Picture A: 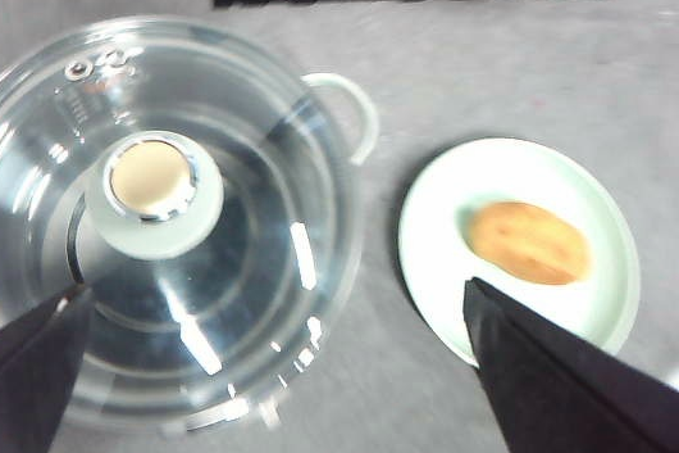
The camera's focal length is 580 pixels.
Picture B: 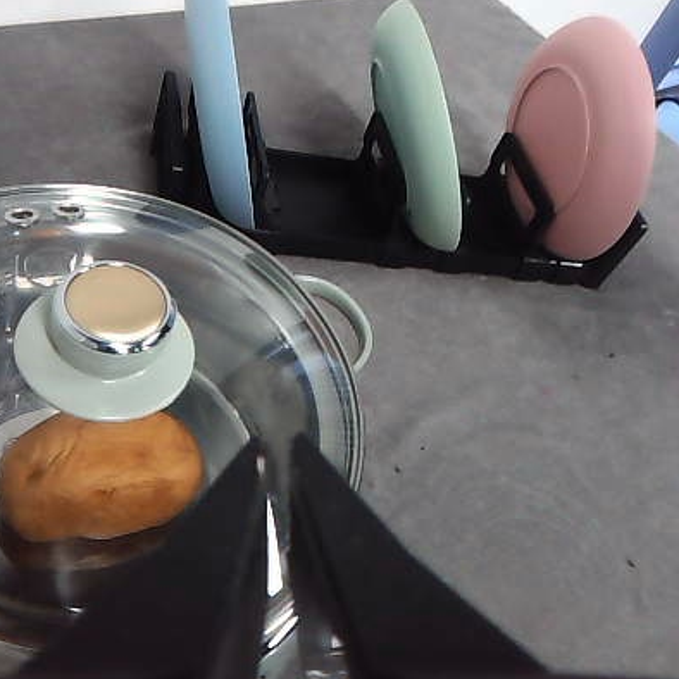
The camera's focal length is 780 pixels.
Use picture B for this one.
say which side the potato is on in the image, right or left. Left.
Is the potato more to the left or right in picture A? Right.
